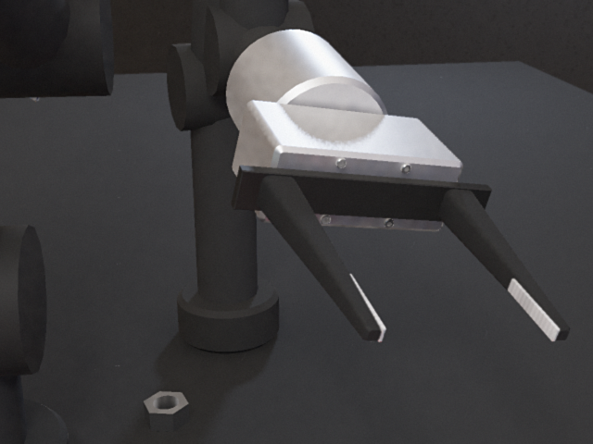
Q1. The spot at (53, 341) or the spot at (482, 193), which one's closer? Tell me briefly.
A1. The nearer one is the spot at (482, 193).

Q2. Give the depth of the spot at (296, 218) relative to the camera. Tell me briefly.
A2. The depth is 14.6 inches.

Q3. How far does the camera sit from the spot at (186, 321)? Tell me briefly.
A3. 26.2 inches from the camera.

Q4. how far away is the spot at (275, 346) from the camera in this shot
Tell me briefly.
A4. 26.6 inches, roughly.

